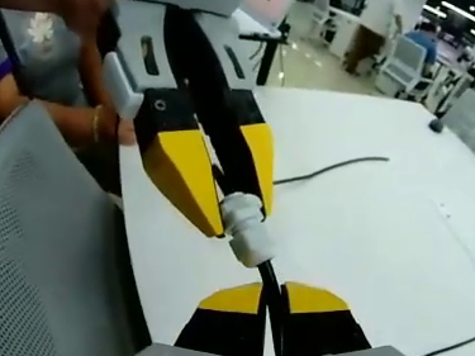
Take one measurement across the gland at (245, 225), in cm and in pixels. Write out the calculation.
True size ≈ 3.3 cm
Edges: (236, 193), (257, 265)
Size in the image = √((257 − 236)² + (265 − 193)²) = 75 px
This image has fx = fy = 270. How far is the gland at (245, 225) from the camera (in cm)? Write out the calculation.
Distance = focal length × true size / size in the image = 270 × 3.3 / 75 = 11.9 cm
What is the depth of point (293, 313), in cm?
7.6
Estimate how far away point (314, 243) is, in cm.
35.4
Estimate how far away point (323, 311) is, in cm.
7.6
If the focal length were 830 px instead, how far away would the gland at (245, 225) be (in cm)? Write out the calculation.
Distance = focal length × true size / size in the image = 830 × 3.3 / 75 = 36.5 cm
